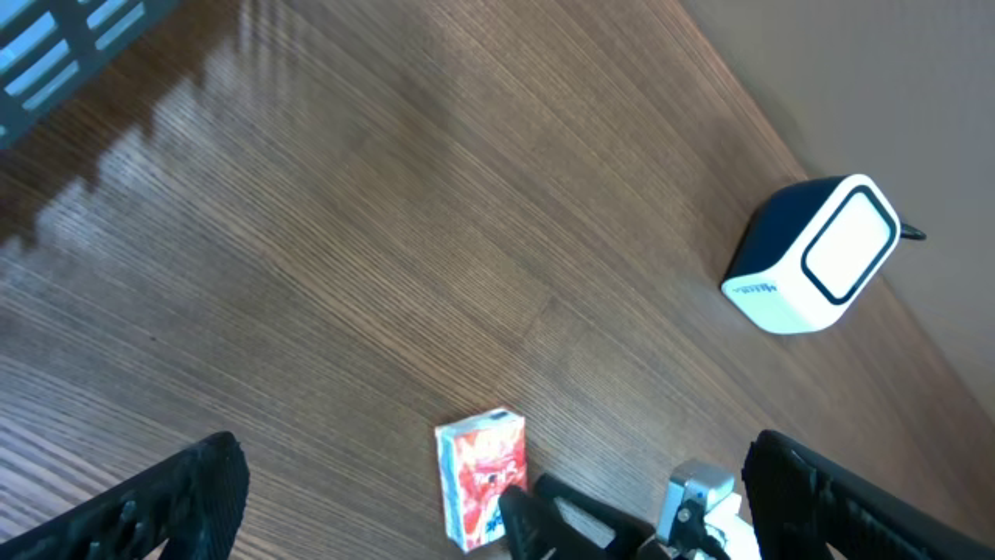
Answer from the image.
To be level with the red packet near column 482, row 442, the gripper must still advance 15.8 cm.
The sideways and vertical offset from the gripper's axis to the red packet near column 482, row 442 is 0.9 cm to the left and 14.7 cm down.
